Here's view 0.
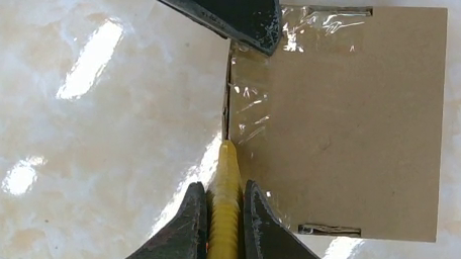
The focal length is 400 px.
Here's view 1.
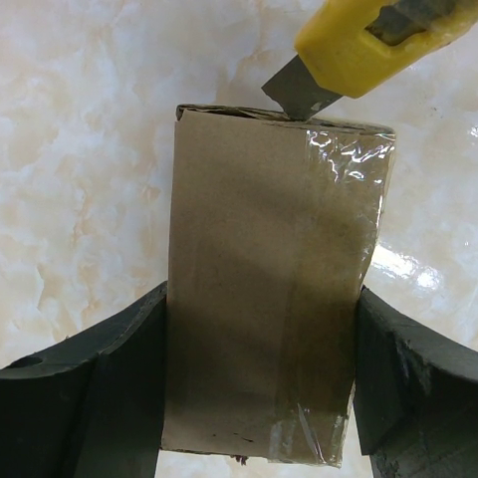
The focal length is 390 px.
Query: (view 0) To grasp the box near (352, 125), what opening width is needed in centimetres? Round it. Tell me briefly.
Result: It measures about 10 centimetres.
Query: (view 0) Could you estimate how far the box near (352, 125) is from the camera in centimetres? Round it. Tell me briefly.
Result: It's about 19 centimetres away.
